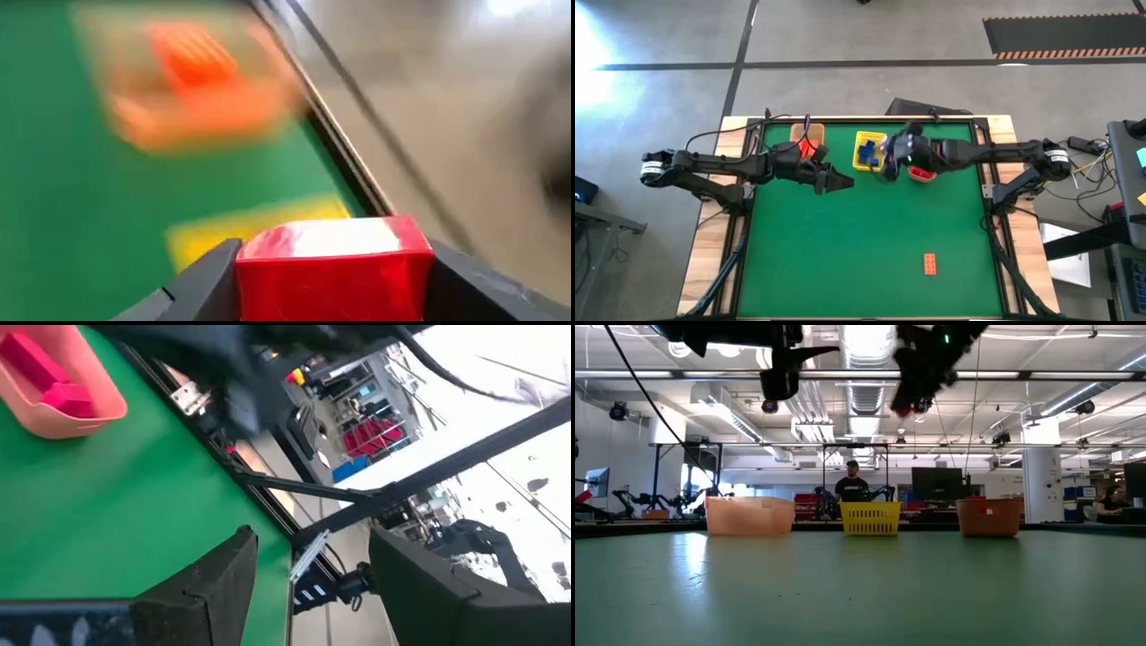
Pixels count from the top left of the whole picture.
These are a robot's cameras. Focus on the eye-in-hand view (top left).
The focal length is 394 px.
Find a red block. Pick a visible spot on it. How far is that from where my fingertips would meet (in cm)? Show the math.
Where the fingertips would meet: at (338, 263), depth: about 10.9 cm
Red block: at (332, 288), depth: about 9.1 cm
Ahead = object depth - fingertip depth = 9.1 - 10.9 = -1.8 cm
Right of the fingertips: about -0.3 cm
Down from the fingertips: about 0.3 cm
Total distance = sqrt(ahead^2 + right^2 + down^2) = sqrt((-1.8)^2 + (-0.3)^2 + 0.3^2) = 1.8 cm
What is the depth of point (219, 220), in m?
0.378
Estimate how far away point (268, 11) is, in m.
0.587
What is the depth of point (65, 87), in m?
0.395
